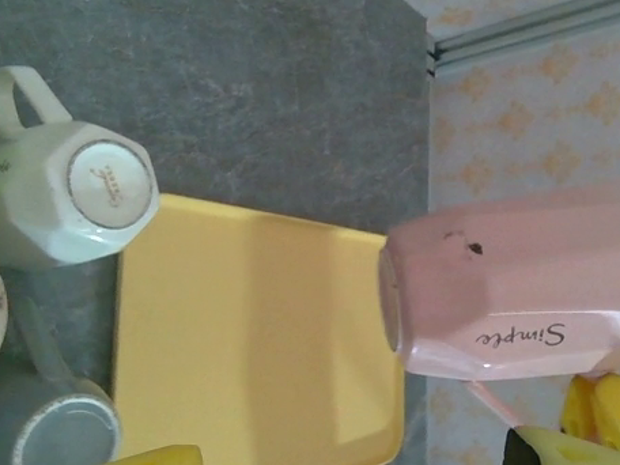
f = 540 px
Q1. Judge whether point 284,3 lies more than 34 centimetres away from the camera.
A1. yep

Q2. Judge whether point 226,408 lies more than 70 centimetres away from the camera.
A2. nope

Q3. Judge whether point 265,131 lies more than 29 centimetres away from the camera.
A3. yep

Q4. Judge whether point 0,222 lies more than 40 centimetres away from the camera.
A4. nope

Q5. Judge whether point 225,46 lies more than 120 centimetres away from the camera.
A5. nope

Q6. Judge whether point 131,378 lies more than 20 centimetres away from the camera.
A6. yep

